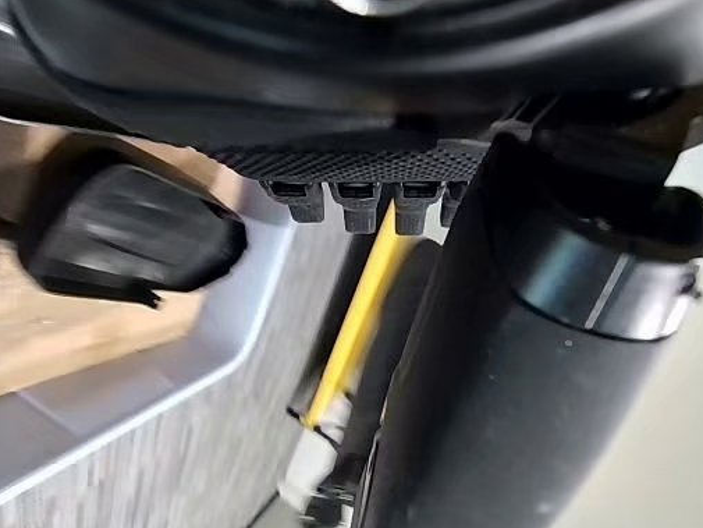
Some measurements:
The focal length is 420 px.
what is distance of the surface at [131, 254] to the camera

460mm

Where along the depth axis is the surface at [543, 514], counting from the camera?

68mm

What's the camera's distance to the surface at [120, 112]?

59mm

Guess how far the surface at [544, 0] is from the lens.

37mm

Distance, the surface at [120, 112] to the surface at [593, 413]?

77mm

